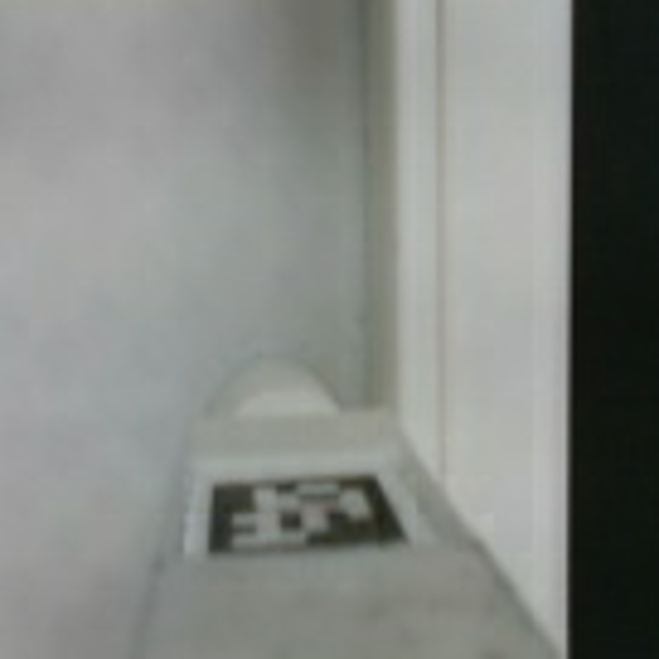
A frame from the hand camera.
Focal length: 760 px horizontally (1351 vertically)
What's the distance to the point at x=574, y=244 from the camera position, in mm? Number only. 156
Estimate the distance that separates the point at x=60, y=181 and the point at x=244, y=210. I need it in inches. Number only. 1.4
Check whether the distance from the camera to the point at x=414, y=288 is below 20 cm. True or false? true
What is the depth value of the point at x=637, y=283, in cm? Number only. 15.9
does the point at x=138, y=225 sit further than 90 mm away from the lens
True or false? true
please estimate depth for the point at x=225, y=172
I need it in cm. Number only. 14.5
